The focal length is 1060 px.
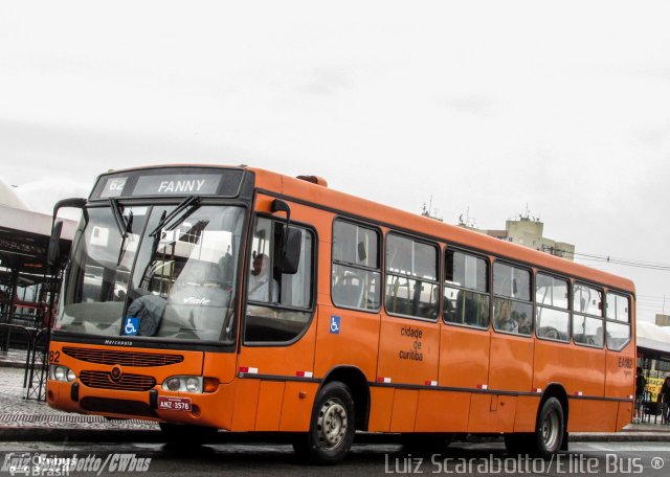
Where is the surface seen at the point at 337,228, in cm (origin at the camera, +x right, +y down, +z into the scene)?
(3, -12, 1249)

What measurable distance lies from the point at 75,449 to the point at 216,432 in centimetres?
248

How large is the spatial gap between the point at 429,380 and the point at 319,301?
2840 mm

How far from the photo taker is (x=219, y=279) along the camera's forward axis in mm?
10781

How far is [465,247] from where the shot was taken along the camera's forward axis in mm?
15125

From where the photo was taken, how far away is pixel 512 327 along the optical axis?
16.2 m

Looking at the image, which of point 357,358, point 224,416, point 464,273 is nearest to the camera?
point 224,416

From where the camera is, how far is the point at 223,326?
1061 centimetres

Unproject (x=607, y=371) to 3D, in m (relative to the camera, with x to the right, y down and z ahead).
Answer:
(4.89, 2.39, 18.94)

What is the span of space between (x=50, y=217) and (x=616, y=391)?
500 inches

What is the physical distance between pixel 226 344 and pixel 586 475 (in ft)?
20.9

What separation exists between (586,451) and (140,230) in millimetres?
12682

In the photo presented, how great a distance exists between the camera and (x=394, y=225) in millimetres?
13516

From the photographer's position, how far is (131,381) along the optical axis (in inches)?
423

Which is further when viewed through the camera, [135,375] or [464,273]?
[464,273]

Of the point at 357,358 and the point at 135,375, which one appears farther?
the point at 357,358

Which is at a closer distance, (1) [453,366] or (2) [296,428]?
(2) [296,428]

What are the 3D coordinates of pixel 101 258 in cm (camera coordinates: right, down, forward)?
(-252, 22, 1141)

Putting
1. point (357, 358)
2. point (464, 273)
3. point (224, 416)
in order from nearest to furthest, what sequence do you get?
point (224, 416) → point (357, 358) → point (464, 273)

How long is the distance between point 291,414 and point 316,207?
239cm

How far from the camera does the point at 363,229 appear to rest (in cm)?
1298

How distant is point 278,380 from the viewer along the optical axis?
11.2 m

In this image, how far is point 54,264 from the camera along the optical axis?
39.8ft
